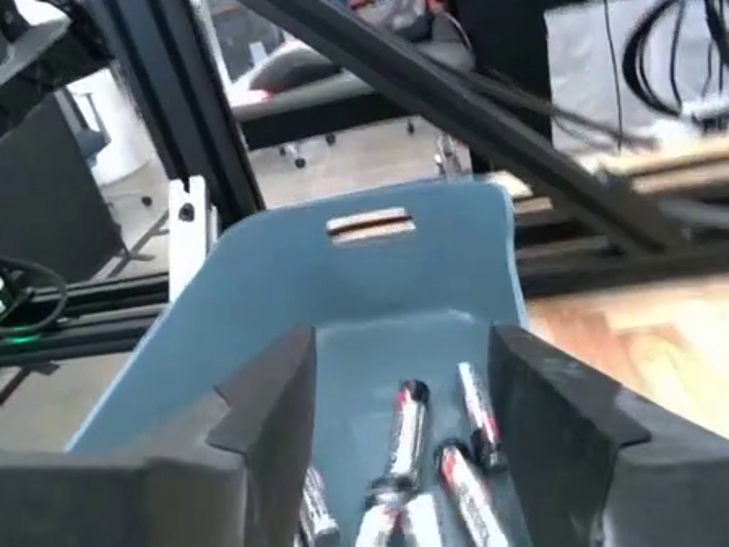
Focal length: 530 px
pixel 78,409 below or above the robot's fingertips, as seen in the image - below
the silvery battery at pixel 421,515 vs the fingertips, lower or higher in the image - lower
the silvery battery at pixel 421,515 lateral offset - 17 millimeters to the right
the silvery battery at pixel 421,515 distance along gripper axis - 53 millimeters
